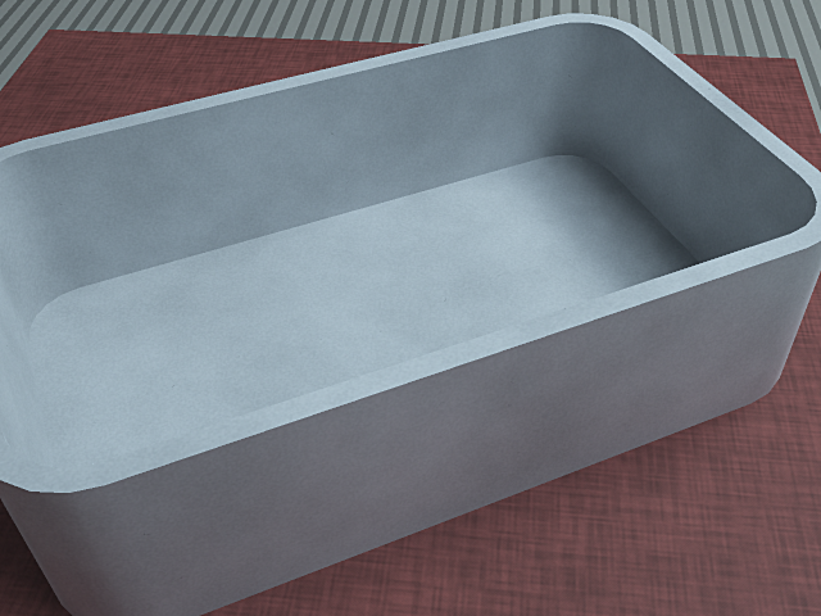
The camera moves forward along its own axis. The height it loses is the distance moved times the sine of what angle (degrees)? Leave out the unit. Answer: 45
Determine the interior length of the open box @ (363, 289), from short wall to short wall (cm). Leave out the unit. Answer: 20.0
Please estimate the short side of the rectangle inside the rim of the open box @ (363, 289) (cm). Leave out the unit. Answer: 11.4
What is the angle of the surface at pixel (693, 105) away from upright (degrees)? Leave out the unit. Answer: 0
